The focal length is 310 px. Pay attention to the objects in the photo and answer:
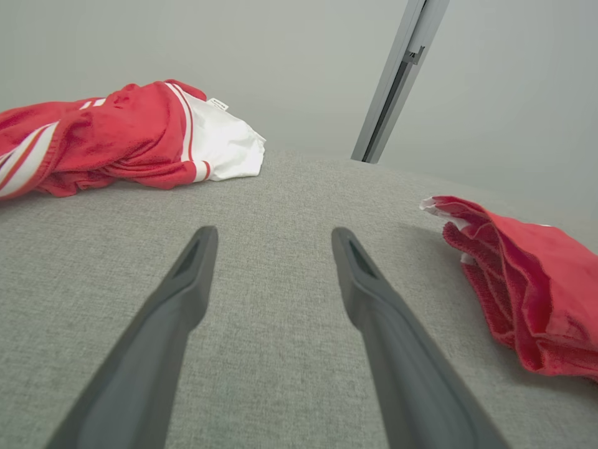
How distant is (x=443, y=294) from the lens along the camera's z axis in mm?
232

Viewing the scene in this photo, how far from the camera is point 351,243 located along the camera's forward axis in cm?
9.6

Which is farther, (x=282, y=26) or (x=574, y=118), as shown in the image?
(x=574, y=118)

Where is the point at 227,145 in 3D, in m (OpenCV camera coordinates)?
(-0.075, -0.083, 0.316)

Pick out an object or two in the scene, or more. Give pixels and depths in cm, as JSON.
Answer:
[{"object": "garment", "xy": [559, 299], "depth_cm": 16.7}]

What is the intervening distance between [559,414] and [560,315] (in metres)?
0.07

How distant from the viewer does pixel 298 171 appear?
0.34m

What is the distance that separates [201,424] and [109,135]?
0.672ft

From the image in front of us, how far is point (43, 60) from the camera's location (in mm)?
587

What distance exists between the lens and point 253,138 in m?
0.36

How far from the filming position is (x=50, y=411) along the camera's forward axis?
125 millimetres

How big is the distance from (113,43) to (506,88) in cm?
81.3

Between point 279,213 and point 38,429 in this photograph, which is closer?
point 38,429

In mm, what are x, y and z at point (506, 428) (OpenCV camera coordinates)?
(112, 110, 168)

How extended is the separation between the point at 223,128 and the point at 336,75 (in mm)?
387

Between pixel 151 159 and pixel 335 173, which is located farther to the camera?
pixel 335 173

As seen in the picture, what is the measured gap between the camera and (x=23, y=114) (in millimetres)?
226

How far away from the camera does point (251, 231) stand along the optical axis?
239 mm
